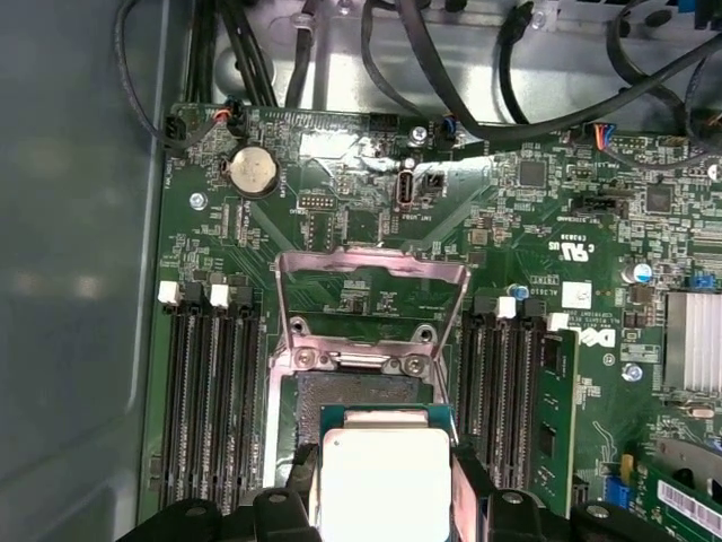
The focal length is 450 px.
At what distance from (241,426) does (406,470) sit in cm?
7.8

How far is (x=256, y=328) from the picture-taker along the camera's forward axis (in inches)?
7.58

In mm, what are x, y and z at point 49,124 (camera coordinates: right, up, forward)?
(-87, 43, 124)

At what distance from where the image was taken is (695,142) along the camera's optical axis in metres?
0.193

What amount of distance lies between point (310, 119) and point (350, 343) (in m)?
0.100

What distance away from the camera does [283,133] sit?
19.8 cm

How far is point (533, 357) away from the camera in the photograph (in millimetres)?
191

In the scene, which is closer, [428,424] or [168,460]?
[428,424]

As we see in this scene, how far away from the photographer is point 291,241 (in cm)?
19.7

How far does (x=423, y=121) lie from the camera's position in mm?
199

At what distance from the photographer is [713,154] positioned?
193 millimetres

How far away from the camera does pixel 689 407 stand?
19.7 cm

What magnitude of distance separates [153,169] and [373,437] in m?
0.142

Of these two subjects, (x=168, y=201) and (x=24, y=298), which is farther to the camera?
(x=168, y=201)

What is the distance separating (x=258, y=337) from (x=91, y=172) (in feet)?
0.292

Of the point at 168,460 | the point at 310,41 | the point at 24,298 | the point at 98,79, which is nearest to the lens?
the point at 24,298

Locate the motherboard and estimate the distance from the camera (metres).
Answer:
(530, 226), 0.199 metres

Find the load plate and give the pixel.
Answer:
(372, 263)

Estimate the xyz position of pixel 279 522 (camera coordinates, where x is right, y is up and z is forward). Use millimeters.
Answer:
(-17, -53, 96)
